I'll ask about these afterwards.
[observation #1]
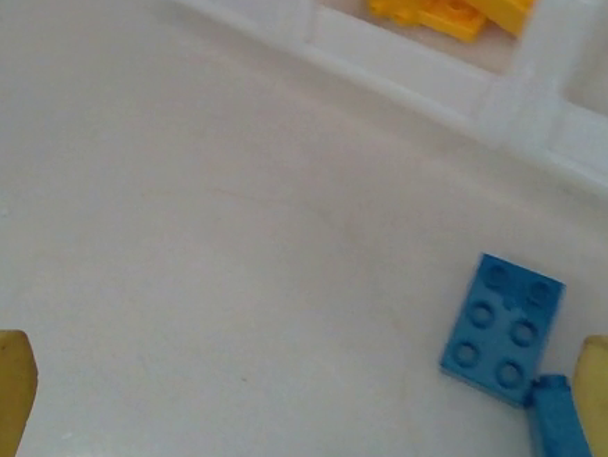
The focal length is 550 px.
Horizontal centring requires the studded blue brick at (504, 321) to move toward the left.
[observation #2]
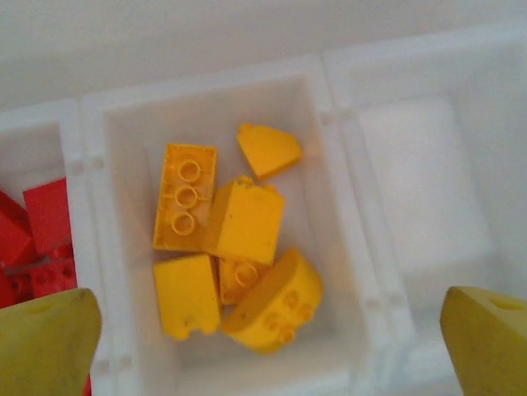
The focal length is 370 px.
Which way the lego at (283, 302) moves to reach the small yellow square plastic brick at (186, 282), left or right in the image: left.
